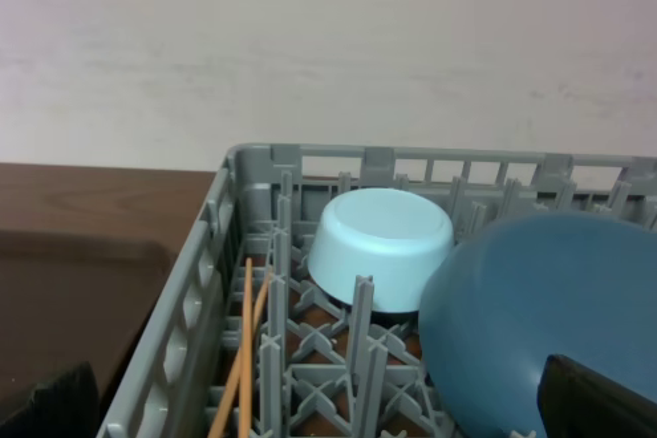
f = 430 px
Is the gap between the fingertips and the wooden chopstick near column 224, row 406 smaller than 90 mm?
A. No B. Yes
A
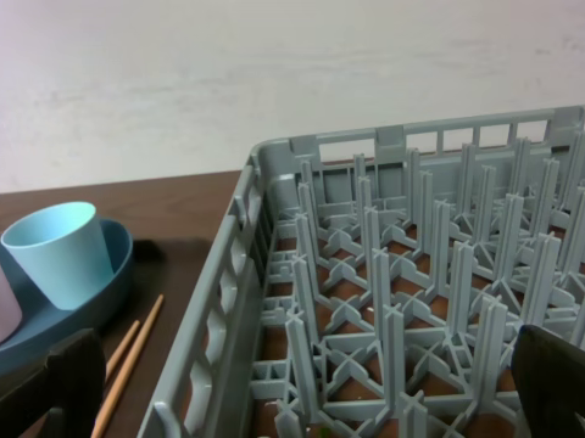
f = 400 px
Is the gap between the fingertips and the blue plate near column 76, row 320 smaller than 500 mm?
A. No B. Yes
B
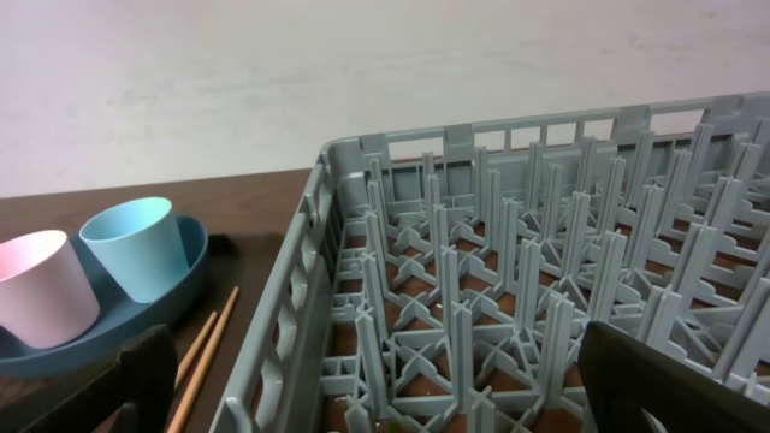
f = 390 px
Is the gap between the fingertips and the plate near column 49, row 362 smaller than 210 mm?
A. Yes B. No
B
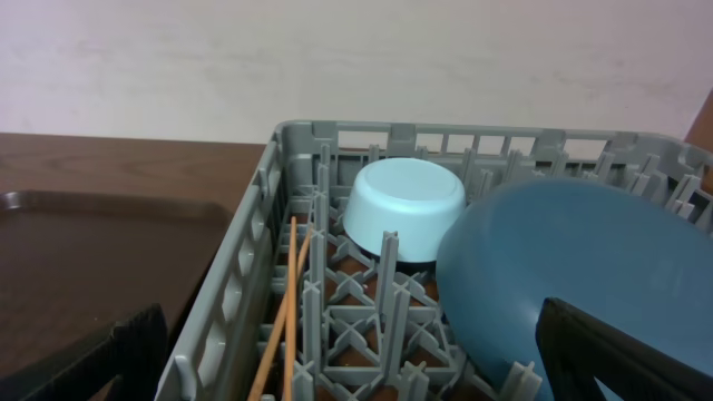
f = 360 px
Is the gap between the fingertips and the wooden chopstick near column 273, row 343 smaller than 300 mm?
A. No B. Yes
B
